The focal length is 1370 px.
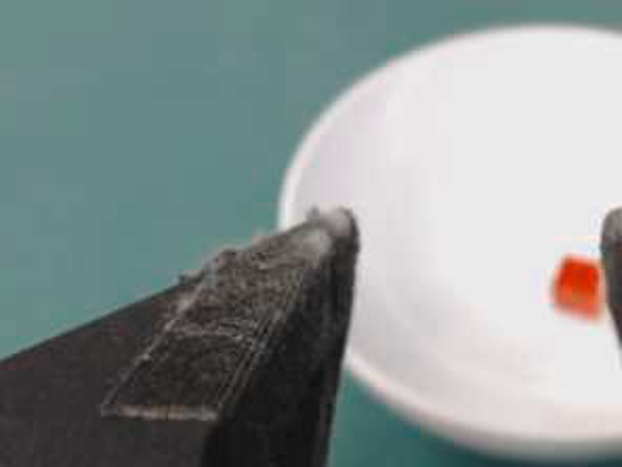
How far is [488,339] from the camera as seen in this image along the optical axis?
0.415m

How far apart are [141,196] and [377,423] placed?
127 millimetres

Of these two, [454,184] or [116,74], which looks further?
[116,74]

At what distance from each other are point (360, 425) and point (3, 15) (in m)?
0.249

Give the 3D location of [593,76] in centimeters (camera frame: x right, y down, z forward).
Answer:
(9.1, -5.0, 43.4)

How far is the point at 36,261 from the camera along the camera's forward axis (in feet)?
1.536

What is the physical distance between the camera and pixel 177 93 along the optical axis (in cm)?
52.1

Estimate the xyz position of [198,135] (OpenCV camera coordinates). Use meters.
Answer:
(-0.041, -0.036, 0.504)

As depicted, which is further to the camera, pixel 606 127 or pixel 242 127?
pixel 242 127

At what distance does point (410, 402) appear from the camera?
0.337 meters

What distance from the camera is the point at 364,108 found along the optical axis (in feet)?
1.384

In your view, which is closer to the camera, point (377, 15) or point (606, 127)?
point (606, 127)

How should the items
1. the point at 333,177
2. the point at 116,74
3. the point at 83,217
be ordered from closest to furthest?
the point at 333,177 < the point at 83,217 < the point at 116,74

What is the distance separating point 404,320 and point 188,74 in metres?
0.165

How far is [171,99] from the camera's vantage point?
519 millimetres

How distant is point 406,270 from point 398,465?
0.060m

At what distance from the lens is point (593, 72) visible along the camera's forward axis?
43.3 cm

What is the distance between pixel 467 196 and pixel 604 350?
6.8 centimetres

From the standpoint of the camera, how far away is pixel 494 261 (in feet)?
1.432

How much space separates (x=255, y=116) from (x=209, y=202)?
4.6 cm

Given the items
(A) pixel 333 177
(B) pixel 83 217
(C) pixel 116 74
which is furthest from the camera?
(C) pixel 116 74

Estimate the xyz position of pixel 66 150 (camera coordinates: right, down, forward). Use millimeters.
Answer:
(-89, -30, 504)

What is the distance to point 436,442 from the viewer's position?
408mm
